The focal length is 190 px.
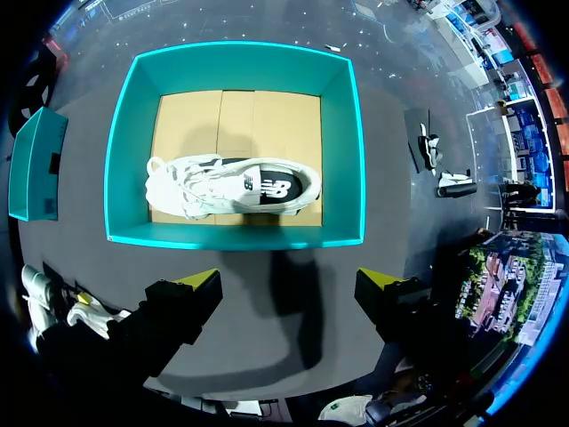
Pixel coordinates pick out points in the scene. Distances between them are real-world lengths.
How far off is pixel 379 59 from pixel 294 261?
6.951 ft

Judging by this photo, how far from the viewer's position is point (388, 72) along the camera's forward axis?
1.356 m

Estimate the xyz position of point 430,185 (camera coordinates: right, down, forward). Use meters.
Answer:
(1.421, -0.201, 1.450)

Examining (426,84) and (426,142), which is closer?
(426,142)

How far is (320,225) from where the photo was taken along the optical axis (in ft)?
1.240

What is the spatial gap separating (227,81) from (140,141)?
19.8 cm

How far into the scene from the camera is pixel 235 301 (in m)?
0.350

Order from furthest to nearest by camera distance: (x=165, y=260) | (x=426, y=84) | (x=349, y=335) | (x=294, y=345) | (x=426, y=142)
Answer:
(x=426, y=84), (x=426, y=142), (x=349, y=335), (x=294, y=345), (x=165, y=260)

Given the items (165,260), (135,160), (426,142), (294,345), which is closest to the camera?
(135,160)

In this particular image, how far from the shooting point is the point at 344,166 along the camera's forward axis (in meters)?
0.286

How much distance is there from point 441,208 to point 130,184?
2.289 m

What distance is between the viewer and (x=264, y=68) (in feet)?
0.877

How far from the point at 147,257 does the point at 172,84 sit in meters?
0.356

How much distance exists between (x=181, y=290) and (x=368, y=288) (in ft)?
0.317

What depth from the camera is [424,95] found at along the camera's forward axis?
1471 mm

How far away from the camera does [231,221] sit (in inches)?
13.30

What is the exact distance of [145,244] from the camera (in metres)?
0.185

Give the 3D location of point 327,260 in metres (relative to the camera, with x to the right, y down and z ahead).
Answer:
(0.090, 0.117, 0.390)

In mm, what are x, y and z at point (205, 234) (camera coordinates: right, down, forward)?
(-114, 40, 249)

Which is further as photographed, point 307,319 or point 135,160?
point 307,319

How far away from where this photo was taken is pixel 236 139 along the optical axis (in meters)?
0.336

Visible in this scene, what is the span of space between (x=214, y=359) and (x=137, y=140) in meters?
0.526

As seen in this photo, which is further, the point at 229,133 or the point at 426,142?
the point at 426,142
